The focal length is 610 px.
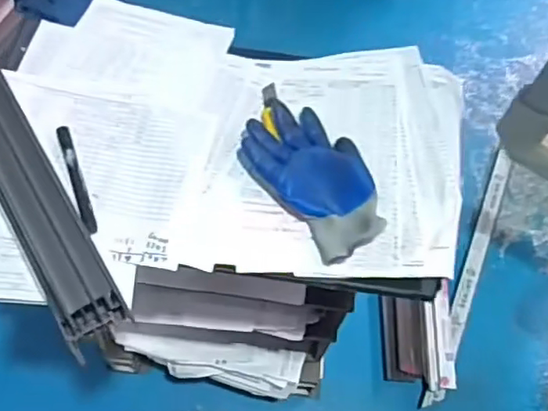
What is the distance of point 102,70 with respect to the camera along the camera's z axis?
2.600 ft

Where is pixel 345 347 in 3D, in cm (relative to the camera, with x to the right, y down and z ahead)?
(16.4, 32.7, 140.2)

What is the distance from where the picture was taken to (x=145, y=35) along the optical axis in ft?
2.72

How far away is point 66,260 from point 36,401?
3.028ft

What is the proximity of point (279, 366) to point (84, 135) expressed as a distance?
662 mm

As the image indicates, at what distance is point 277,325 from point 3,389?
0.73 metres

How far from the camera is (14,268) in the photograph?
660 mm

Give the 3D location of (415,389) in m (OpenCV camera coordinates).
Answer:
(0.318, 0.415, 1.382)

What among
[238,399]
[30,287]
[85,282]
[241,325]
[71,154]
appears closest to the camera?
[85,282]

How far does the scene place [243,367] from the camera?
119.9 cm

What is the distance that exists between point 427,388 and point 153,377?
2.024ft

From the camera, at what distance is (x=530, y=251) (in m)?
1.60

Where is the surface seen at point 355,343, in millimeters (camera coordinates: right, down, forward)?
(188, 317, 1407)

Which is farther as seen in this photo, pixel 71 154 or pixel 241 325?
pixel 241 325

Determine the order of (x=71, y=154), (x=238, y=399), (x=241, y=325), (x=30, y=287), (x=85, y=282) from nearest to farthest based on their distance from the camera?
(x=85, y=282) → (x=30, y=287) → (x=71, y=154) → (x=241, y=325) → (x=238, y=399)

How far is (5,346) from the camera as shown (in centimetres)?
136.8

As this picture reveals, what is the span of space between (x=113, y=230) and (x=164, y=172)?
92 millimetres

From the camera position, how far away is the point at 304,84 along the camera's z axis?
79.4 centimetres

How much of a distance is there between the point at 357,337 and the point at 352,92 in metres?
0.78

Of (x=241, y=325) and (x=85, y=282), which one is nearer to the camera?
(x=85, y=282)

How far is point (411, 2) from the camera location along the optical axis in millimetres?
1913

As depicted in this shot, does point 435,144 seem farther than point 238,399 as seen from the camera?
No

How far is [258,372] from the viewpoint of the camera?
1.20 metres
